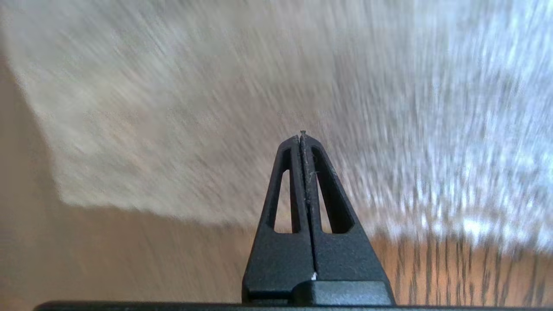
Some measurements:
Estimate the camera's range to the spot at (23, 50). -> 9.4 inches
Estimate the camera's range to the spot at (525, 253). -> 4.6 inches
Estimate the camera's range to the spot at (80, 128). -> 9.1 inches
